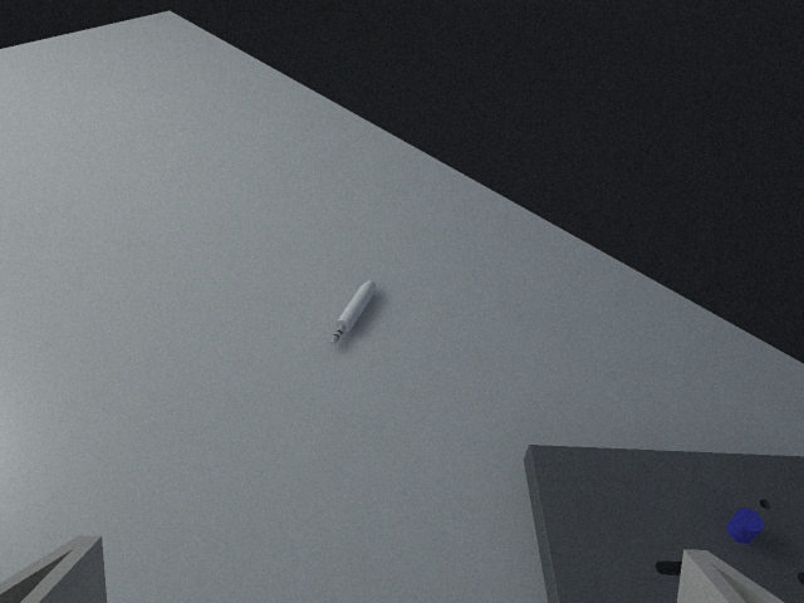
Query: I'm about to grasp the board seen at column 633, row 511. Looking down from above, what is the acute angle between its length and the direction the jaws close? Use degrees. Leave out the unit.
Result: 2
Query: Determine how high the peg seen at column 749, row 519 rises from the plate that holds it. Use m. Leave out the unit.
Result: 0.01
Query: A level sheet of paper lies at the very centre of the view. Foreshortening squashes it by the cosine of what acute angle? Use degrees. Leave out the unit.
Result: 48
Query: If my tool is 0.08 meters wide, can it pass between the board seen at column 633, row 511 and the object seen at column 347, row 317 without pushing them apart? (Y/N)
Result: Y
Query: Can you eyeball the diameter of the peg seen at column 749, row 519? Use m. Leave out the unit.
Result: 0.01
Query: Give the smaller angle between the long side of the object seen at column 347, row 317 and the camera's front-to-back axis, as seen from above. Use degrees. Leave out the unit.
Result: 16
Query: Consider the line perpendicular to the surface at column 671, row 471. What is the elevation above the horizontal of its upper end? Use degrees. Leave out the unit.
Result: 90
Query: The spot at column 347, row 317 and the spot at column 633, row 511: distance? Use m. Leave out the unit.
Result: 0.17
